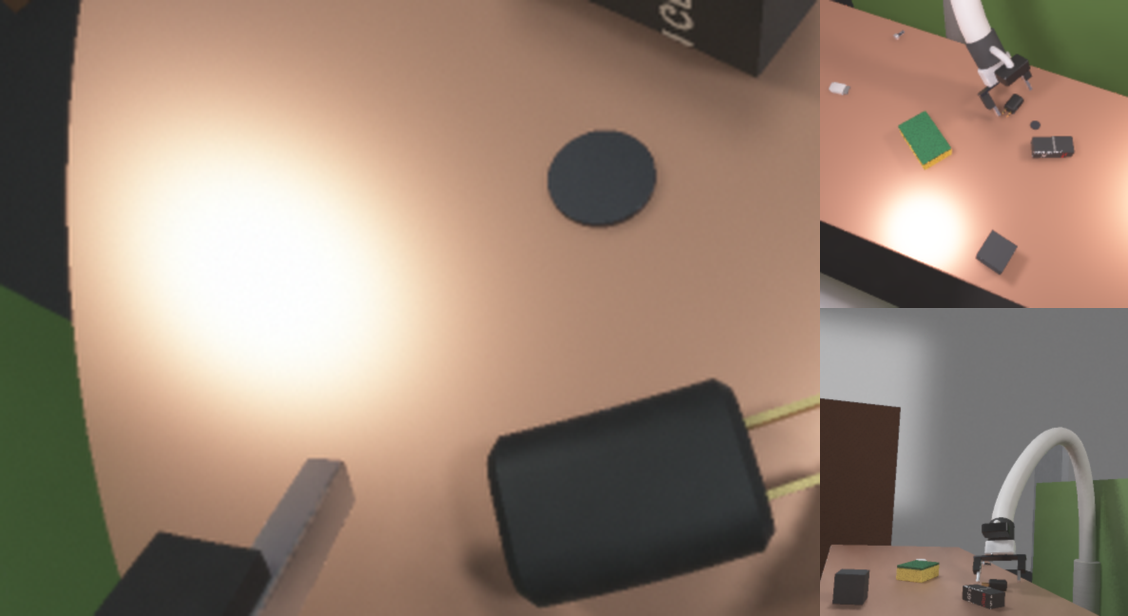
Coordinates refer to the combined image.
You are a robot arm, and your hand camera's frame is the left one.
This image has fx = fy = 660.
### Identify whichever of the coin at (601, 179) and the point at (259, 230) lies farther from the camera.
That would be the point at (259, 230).

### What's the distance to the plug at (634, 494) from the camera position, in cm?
Close to 9.1 centimeters.

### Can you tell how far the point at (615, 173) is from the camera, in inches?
It's about 5.3 inches away.

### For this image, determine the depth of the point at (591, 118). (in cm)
Approximately 14.3 centimeters.

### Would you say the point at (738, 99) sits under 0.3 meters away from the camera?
Yes.

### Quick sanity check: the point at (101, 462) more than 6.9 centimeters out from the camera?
Yes.

